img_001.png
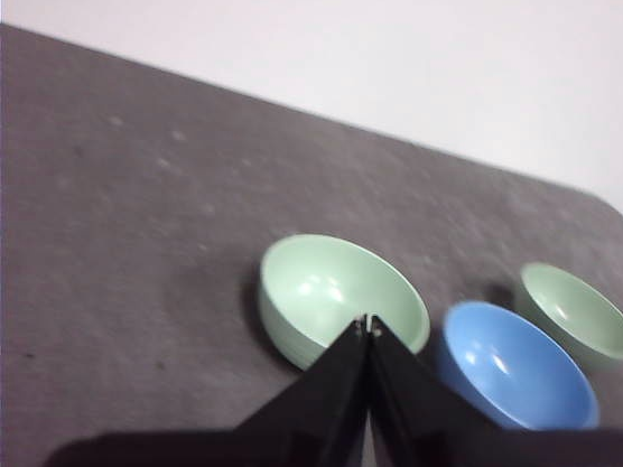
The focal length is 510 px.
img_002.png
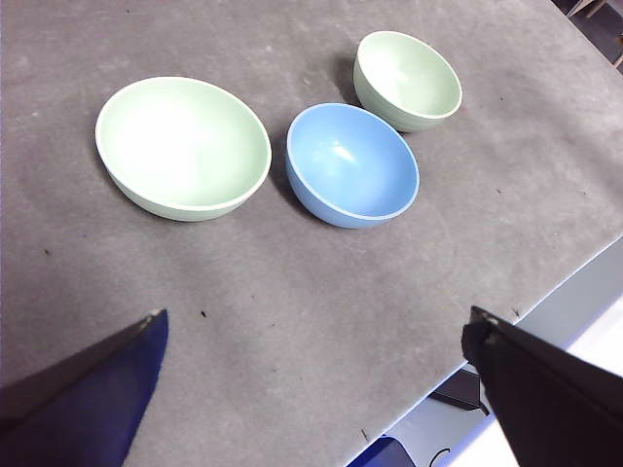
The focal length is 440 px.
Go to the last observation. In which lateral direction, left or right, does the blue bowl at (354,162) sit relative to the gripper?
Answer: right
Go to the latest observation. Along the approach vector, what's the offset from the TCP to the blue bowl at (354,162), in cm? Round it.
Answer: about 36 centimetres
